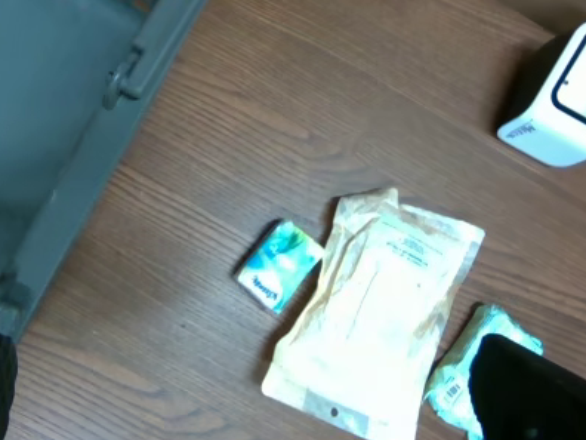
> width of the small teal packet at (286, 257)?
about 5.1 centimetres
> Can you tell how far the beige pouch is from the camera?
about 43.6 centimetres
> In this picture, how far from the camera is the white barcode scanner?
about 45.8 centimetres
